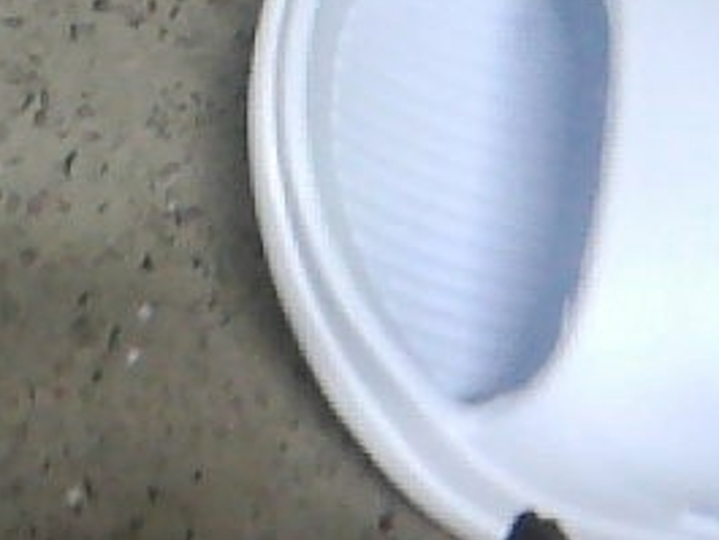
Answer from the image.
- the point at (44, 516) distance to camera: 192 mm
- the point at (147, 427) camera range: 202 mm
- viewer distance to the point at (630, 503): 199 mm
- the point at (269, 63) ↔ the point at (44, 516) distance: 74 mm
- distance from camera to the point at (269, 63): 195 mm
- the point at (356, 240) camera distance: 199 mm
- Euclidean distance the point at (356, 240) to the point at (630, 503): 55 mm
- viewer distance to the point at (400, 139): 208 mm
